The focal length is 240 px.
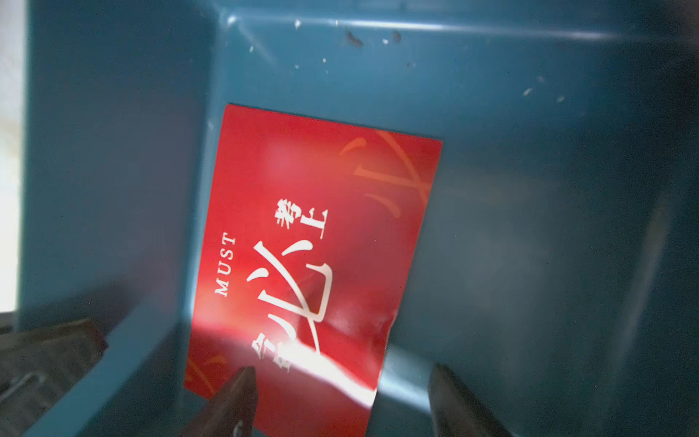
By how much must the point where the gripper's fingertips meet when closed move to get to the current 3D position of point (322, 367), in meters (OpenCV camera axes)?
(-0.010, 0.005, 0.009)

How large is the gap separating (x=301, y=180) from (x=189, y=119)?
0.05 meters

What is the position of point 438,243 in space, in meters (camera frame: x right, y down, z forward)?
(0.035, 0.005, 0.091)

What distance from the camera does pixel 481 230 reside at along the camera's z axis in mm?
87

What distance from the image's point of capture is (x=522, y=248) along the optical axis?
0.08 m

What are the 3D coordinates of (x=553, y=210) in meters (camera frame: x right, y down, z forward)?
(0.069, -0.005, 0.081)

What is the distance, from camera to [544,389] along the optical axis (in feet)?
0.28

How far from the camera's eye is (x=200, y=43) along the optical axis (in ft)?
0.34

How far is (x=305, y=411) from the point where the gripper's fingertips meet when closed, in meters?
0.03

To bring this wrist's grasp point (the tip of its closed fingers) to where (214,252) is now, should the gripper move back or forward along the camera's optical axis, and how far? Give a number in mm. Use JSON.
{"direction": "forward", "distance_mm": 20}

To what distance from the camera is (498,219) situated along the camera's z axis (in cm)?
8.5

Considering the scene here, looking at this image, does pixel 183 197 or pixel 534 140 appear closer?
pixel 534 140

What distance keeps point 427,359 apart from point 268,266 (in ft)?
0.24

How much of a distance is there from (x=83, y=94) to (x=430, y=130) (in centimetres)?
11.1

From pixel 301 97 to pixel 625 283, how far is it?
128 mm

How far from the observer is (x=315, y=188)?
0.333 ft

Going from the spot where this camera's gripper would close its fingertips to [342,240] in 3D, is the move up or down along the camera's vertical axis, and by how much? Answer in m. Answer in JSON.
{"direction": "up", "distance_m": 0.046}

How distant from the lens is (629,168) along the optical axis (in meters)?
0.07

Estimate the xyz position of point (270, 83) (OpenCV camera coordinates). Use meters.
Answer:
(-0.032, -0.057, 0.104)

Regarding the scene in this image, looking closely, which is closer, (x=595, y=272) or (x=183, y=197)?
(x=595, y=272)

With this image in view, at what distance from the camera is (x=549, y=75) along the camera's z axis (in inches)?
3.12

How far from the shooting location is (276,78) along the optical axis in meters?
0.10

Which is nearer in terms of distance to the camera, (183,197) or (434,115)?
(434,115)

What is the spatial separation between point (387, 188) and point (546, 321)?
0.227 ft

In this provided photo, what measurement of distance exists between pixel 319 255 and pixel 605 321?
0.326ft
